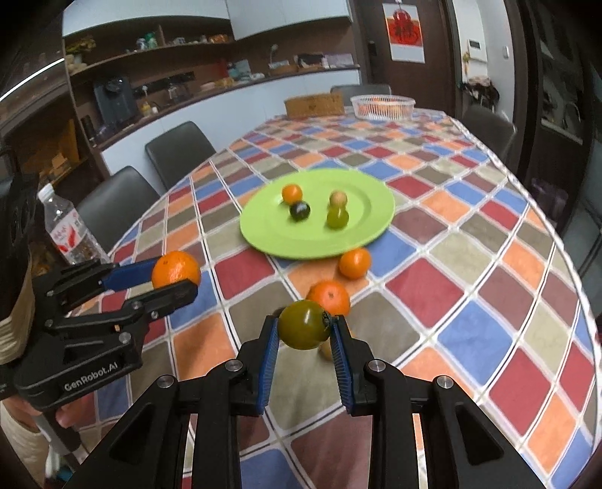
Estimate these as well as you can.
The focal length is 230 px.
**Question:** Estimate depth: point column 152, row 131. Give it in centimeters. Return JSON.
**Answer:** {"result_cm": 85.4}

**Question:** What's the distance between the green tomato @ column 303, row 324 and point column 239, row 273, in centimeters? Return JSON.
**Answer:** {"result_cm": 18.1}

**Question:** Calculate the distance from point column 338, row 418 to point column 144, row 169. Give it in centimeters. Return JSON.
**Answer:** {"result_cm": 120.3}

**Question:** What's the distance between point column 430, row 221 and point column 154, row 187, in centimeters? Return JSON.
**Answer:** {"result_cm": 116.6}

